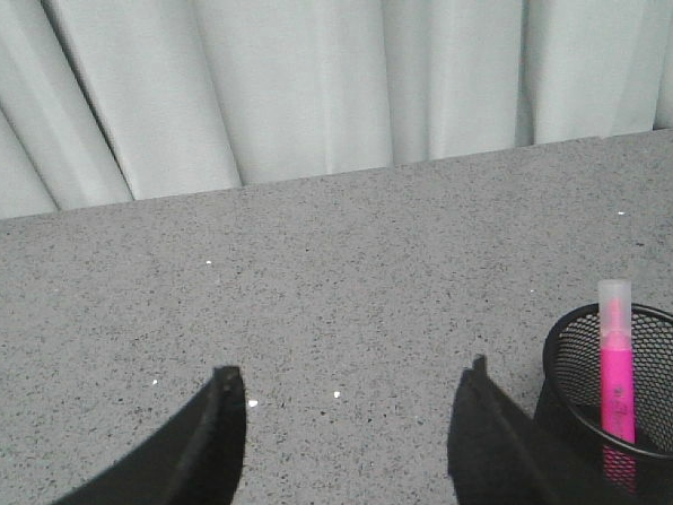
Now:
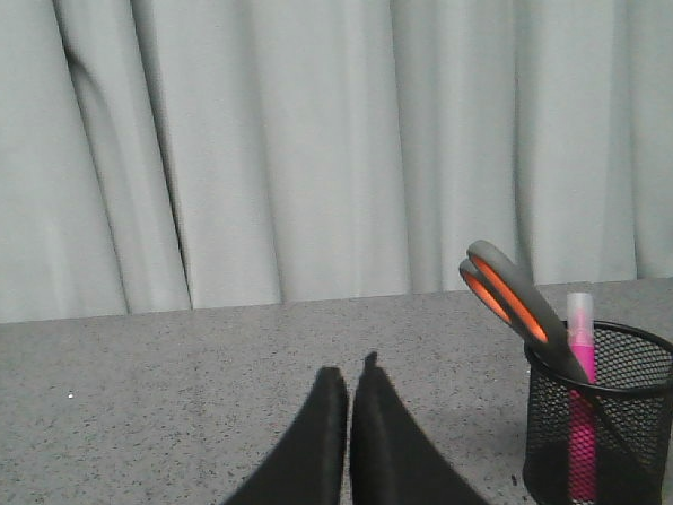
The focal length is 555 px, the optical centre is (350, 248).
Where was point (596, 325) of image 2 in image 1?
[637, 309]
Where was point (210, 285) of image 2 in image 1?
[150, 174]
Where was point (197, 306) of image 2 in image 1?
[138, 195]
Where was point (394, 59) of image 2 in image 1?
out of view
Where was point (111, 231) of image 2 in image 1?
[6, 115]
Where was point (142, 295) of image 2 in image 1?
[69, 188]
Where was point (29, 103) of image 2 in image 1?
out of view
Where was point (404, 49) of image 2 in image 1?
out of view
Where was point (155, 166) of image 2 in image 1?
[41, 31]
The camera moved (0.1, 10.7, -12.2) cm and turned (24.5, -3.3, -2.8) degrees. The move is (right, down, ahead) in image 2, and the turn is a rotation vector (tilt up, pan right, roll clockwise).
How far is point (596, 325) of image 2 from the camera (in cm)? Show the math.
Same point in image 1: (637, 309)
Lens distortion: small
Corrected for the turn = (637, 309) rotated by (-24.5, 3.3, 2.8) degrees = (721, 605)
Disparity in y = 605 - 325 = 280 px
Pixels from centre = 605 - 248 = 357 px
Depth = (focal length * move down - pixels from centre * move ahead) / disparity = (555 * 10.7 - 357 * (-12.2)) / 280 = (5938.5 - (-4355.4)) / 280 = 10293.9 / 280 = 36.8 cm
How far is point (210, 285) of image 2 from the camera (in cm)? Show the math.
Same point in image 1: (150, 174)
Lens distortion: small
Corrected for the turn = (150, 174) rotated by (-24.5, 3.3, 2.8) degrees = (178, 406)
Disparity in y = 406 - 285 = 121 px
Pixels from centre = 406 - 248 = 158 px
Depth = (focal length * move down - pixels from centre * move ahead) / disparity = (555 * 10.7 - 158 * (-12.2)) / 121 = (5938.5 - (-1927.6)) / 121 = 7866.1 / 121 = 65.0 cm
